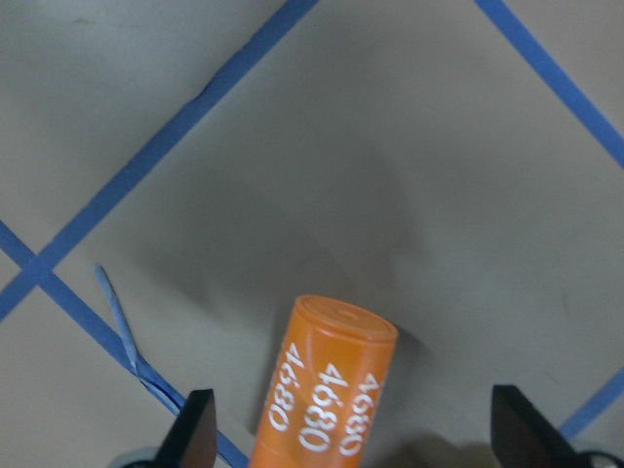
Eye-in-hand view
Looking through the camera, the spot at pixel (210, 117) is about 20.8 cm away.
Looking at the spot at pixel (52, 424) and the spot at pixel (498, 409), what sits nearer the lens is the spot at pixel (498, 409).
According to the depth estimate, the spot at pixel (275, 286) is 21.7 cm from the camera.
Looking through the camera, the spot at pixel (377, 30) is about 20.6 cm away.
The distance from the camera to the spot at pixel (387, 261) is 21.6 cm.
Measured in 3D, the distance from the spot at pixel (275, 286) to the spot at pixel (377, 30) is 12.7 cm.
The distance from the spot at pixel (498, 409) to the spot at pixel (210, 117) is 16.6 cm.
